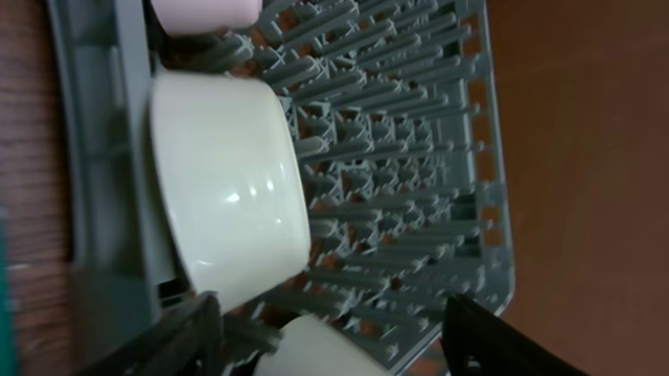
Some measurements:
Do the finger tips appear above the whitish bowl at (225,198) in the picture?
No.
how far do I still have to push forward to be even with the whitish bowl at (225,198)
I'd say 49 millimeters.
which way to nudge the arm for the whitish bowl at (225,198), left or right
Left, as far as I can tell.
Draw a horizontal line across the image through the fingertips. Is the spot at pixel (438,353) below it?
Yes.
